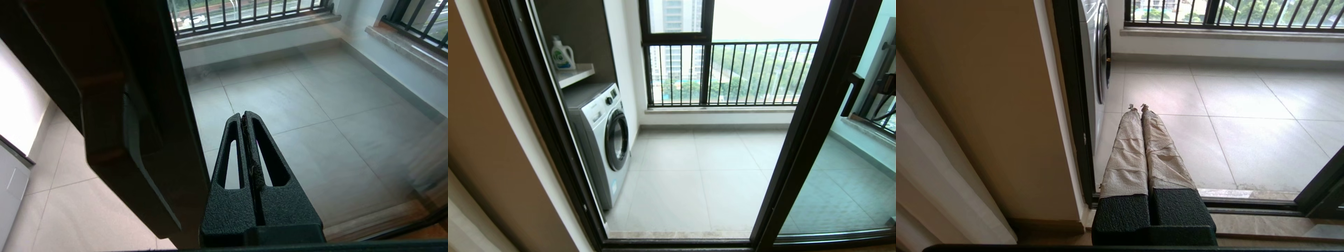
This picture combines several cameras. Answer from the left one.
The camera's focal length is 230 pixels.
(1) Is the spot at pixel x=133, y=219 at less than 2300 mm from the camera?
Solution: Yes.
